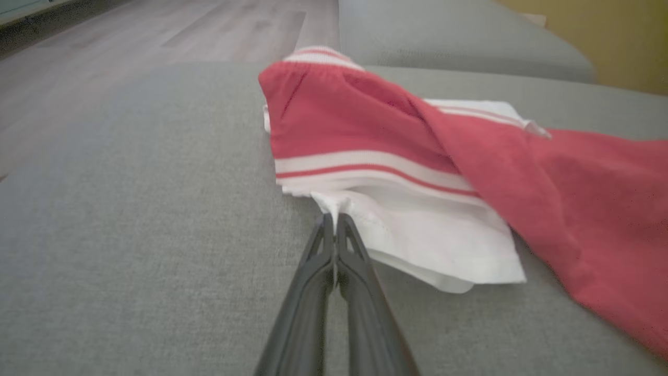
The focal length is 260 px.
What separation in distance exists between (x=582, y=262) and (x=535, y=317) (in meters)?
0.042

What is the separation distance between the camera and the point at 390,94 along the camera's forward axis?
0.142m

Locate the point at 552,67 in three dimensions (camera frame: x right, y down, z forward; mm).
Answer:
(477, -287, 532)

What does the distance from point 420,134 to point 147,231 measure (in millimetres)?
171

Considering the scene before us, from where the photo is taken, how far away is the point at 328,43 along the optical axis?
1496 mm

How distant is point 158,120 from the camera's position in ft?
0.755

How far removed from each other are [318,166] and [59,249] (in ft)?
0.532

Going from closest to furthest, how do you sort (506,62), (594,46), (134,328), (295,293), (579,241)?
(295,293) → (134,328) → (579,241) → (506,62) → (594,46)

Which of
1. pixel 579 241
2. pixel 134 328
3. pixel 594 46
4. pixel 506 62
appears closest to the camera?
pixel 134 328

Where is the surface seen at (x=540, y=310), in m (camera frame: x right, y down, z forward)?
(0.109, 0.059, 0.129)

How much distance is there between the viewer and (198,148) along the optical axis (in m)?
0.200

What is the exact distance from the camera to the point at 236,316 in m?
0.123

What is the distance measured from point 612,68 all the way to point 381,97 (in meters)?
0.795

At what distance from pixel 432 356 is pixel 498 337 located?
0.117 feet

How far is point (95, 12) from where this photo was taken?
5.791 feet

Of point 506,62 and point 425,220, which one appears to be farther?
point 506,62

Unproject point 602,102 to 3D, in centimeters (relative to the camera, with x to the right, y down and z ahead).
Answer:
(32.8, -11.8, 29.2)

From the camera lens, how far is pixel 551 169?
0.145 m

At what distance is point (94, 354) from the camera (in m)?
0.111

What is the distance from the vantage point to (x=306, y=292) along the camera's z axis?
0.068 m

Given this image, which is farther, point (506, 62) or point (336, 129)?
point (506, 62)

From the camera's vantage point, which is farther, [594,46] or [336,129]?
[594,46]

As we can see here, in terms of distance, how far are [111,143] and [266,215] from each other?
166 millimetres
